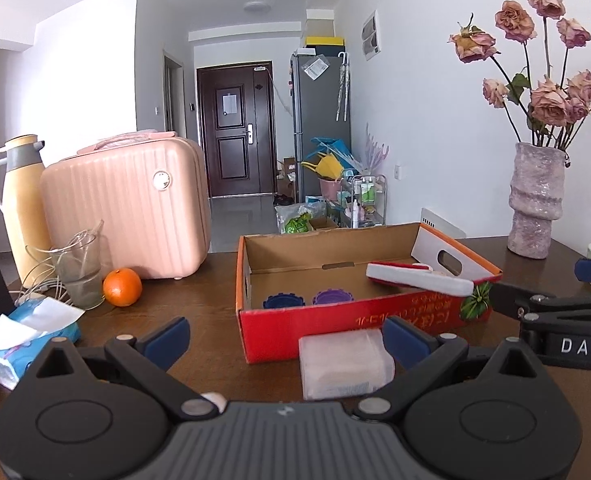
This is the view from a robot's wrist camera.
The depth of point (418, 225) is 0.52 meters.
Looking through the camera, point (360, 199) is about 1.95 meters away.
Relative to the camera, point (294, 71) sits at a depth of 2.64 meters.
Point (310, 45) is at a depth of 2.69 meters.
